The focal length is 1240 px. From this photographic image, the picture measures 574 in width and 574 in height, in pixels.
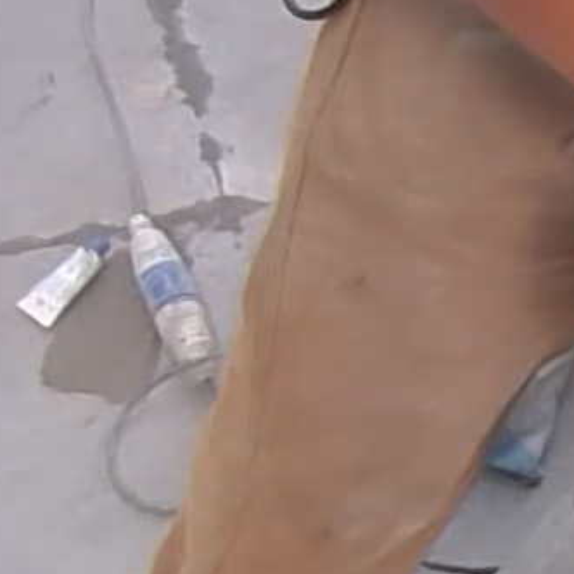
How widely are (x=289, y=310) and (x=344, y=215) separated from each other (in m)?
0.070

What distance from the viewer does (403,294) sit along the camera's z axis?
1.776 feet

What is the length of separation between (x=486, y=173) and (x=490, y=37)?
5.3 centimetres

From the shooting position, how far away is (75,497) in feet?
3.675

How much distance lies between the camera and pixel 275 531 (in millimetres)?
673

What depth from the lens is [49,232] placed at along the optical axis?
1.248 metres

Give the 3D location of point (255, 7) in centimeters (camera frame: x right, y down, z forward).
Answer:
(-3.7, -31.8, 141.5)

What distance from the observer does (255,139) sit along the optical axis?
133.5cm

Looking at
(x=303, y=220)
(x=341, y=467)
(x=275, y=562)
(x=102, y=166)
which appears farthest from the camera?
(x=102, y=166)

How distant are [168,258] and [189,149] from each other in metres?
0.172

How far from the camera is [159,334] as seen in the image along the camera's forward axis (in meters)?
1.177

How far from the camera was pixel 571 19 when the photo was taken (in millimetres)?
308

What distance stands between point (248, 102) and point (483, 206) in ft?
2.889

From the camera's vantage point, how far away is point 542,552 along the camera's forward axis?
516 mm

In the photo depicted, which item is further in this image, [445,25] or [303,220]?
[303,220]

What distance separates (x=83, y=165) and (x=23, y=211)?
0.088 metres

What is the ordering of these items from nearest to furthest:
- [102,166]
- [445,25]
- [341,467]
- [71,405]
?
[445,25]
[341,467]
[71,405]
[102,166]

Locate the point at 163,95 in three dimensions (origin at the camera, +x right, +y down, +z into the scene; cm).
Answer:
(-13.6, -21.0, 135.7)

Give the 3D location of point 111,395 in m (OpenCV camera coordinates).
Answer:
(-0.166, 0.102, 1.160)

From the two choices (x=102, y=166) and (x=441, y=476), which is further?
(x=102, y=166)

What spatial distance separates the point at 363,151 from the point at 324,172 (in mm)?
29

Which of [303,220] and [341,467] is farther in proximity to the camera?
[341,467]

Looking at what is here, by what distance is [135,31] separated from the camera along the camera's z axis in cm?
139.7
